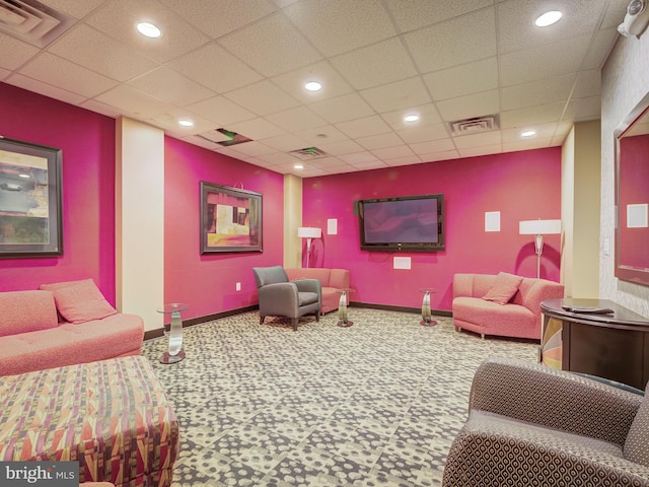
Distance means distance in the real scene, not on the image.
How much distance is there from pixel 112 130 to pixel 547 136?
19.2 feet

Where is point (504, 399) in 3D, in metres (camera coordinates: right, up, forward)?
(0.85, -0.73, 1.48)

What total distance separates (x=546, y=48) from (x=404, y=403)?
9.83 feet

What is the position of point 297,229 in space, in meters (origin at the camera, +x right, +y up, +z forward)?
(-0.59, 0.30, 6.88)

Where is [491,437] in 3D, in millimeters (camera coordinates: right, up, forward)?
(531, -619, 1001)

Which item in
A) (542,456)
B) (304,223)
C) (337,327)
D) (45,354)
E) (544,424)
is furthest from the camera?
(304,223)

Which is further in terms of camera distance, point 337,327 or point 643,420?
point 337,327

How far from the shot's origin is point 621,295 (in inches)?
87.0

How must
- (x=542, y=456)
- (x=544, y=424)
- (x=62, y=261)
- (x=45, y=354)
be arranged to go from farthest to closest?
(x=62, y=261)
(x=45, y=354)
(x=544, y=424)
(x=542, y=456)

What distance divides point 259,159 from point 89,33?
11.3 ft

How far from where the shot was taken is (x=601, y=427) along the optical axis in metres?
1.31

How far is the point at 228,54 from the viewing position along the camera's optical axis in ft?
8.45

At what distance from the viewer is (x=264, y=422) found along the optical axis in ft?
7.23

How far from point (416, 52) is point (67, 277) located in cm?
424

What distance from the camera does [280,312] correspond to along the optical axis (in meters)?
4.85

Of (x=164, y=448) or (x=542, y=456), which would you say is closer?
(x=542, y=456)

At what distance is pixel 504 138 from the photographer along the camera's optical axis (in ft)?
14.8

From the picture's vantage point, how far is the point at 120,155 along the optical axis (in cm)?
390

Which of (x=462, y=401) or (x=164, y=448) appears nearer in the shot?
(x=164, y=448)

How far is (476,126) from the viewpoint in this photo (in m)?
4.07

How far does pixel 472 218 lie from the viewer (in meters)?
5.52

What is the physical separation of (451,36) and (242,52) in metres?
1.62

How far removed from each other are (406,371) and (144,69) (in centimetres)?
374
